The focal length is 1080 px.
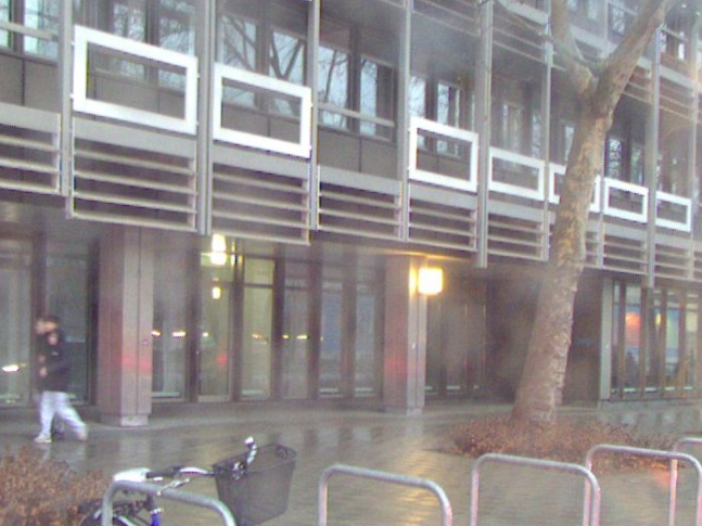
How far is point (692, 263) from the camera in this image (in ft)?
95.2

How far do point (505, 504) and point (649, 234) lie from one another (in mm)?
18153

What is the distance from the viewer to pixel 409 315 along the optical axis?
73.5 feet

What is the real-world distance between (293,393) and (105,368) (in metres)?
8.07

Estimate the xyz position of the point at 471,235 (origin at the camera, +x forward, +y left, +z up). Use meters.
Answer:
(21.71, -2.30, 0.48)

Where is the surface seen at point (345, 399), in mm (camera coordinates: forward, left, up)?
(24159, 137, -2951)

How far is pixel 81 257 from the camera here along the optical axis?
22.7 m

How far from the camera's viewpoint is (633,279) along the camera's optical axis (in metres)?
29.2

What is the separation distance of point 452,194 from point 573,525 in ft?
39.6

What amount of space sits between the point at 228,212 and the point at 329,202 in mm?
3867

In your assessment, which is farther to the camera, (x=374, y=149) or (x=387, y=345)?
(x=387, y=345)

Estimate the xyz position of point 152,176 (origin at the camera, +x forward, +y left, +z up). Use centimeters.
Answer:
(1539, 285, 120)

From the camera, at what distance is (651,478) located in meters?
13.2

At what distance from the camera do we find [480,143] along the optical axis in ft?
71.4

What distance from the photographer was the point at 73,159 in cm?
1545

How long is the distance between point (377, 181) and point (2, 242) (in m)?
6.63

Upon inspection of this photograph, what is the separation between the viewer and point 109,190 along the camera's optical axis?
48.3 feet

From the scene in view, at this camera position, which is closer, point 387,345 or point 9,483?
point 9,483

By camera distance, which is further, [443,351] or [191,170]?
[443,351]

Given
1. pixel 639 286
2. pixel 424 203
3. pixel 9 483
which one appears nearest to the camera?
pixel 9 483

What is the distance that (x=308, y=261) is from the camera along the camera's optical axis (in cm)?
2457

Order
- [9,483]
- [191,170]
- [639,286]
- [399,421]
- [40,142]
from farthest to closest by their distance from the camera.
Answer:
1. [639,286]
2. [399,421]
3. [191,170]
4. [40,142]
5. [9,483]

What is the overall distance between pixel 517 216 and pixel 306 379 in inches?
226
